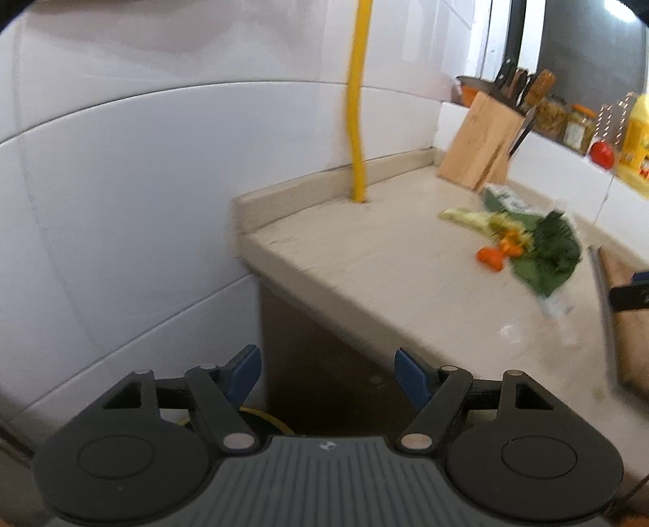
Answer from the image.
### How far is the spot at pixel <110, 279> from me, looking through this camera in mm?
234

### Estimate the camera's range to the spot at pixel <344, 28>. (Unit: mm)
285

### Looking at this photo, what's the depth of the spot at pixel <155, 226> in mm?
252

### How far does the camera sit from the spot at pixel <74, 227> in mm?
183

